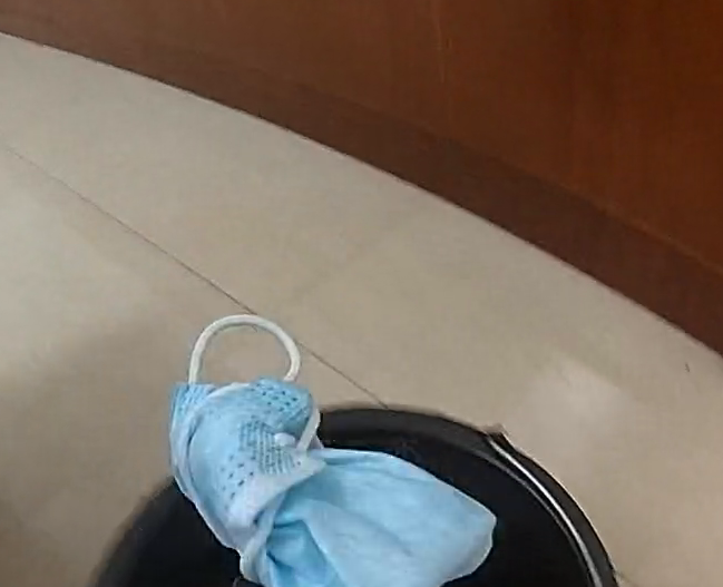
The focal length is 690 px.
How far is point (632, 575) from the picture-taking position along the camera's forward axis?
0.500 metres

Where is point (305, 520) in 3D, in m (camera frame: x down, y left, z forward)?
(0.039, 0.009, 0.112)

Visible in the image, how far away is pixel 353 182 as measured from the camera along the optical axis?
0.904 metres

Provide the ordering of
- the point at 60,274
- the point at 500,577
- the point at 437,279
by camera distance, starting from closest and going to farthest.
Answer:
the point at 500,577 → the point at 437,279 → the point at 60,274

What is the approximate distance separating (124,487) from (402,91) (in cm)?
52.9

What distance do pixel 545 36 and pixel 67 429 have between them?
608 millimetres

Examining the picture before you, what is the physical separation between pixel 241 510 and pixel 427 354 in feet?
1.893

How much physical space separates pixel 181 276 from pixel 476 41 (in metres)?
0.430

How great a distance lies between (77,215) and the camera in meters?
0.921

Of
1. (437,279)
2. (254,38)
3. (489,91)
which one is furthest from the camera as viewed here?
(254,38)

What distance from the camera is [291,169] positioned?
93.9 centimetres

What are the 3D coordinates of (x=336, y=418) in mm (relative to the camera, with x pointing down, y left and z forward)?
(62, 12, 339)

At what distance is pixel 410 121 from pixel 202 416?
2.349 ft

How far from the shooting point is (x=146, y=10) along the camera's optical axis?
1.053 metres

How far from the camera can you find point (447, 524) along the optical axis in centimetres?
11.5

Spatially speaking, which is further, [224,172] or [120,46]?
[120,46]

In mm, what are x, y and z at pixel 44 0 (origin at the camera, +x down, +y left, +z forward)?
(-689, 680, 1316)

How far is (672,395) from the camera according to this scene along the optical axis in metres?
0.626

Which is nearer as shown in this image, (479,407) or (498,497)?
(498,497)

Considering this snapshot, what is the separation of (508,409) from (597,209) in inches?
9.03

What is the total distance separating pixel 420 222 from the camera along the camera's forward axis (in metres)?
0.833

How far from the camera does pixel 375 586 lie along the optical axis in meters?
0.103

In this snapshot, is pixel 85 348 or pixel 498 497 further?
pixel 85 348
